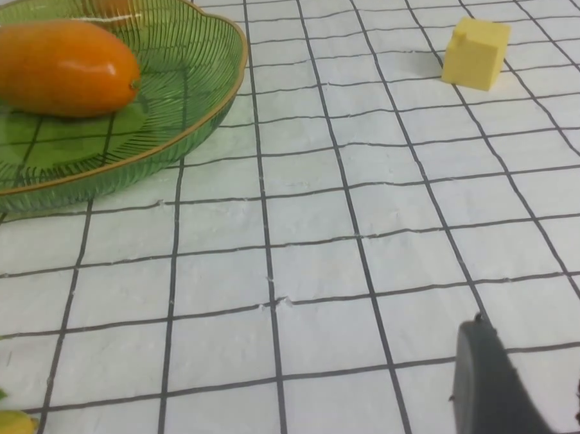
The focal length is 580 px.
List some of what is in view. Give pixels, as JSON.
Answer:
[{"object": "plate", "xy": [82, 168]}]

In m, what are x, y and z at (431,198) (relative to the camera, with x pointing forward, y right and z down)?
(0.321, 0.079, -0.010)

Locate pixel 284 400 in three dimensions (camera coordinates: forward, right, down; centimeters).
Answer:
(23.4, -0.2, 7.4)

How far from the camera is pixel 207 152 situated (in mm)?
364

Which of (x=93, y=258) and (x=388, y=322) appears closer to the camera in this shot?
(x=388, y=322)

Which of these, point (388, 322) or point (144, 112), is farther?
point (144, 112)

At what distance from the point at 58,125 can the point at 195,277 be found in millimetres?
177

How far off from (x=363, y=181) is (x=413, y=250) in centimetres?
6.2

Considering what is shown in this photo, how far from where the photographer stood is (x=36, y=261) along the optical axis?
30.2 cm

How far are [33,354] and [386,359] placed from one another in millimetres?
153

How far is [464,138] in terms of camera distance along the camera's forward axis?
1.189 ft

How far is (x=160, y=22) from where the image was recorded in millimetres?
445

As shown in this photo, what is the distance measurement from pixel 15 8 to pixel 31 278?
24.8 cm

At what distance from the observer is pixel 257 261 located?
0.293 meters

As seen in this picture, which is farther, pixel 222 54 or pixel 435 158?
pixel 222 54

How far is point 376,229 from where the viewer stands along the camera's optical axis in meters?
0.305

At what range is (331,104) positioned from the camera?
39.9 centimetres

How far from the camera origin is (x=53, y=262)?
0.988 ft
